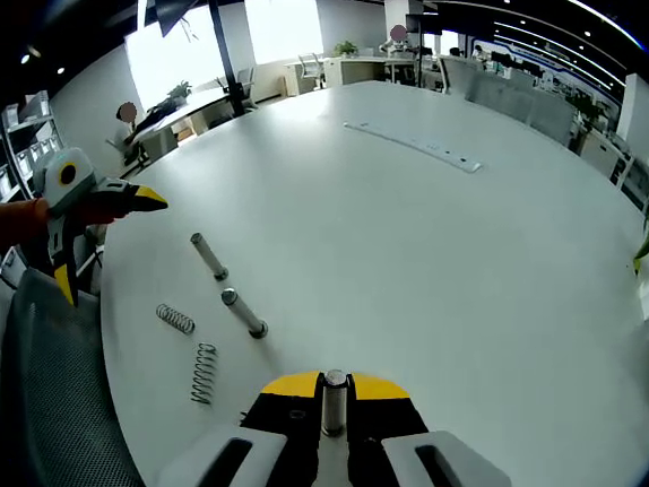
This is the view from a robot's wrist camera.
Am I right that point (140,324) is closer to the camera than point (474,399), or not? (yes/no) No
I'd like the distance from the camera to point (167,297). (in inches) 8.9
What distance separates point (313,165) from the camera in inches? 14.7
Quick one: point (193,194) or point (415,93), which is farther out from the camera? point (415,93)
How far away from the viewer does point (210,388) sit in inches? 6.2
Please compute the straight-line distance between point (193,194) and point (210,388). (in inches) 12.9
